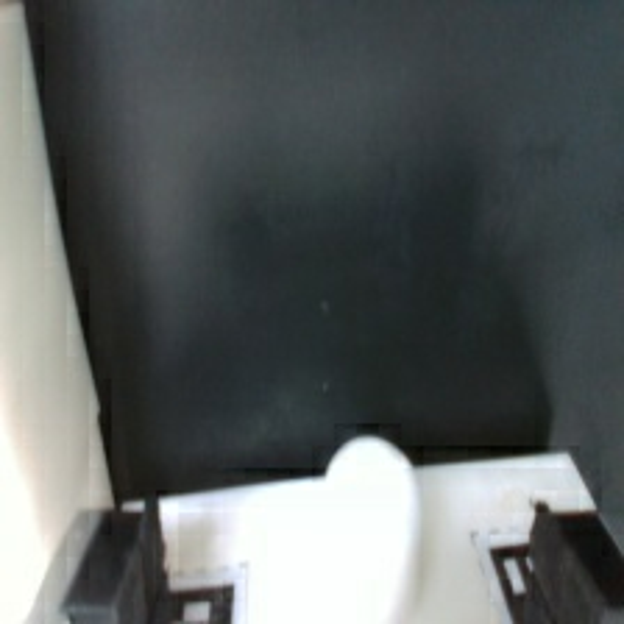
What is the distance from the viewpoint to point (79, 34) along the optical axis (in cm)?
8.2

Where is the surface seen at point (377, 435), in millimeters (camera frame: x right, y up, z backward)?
(16, -19, -113)

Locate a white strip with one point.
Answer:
(34,307)

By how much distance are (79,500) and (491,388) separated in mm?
94

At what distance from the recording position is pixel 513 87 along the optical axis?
0.09 meters

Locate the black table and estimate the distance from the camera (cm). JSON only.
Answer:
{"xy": [335, 224], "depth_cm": 9.6}

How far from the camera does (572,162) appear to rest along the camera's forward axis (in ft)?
0.32

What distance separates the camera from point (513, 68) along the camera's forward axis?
9.1 cm

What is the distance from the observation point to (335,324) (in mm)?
103

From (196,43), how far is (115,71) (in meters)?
0.02

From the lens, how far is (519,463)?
0.375 feet

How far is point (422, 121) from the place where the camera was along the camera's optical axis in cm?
9.2

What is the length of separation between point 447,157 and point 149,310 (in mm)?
68

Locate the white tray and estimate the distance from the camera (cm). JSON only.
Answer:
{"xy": [266, 544], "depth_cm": 8.8}

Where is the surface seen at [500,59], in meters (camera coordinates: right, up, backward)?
(0.037, 0.028, -0.090)

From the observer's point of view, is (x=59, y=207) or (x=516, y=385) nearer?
(x=59, y=207)

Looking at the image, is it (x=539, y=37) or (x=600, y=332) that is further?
(x=600, y=332)

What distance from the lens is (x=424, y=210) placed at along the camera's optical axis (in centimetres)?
9.7

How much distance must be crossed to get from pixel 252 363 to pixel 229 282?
0.01m

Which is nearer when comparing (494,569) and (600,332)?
(494,569)
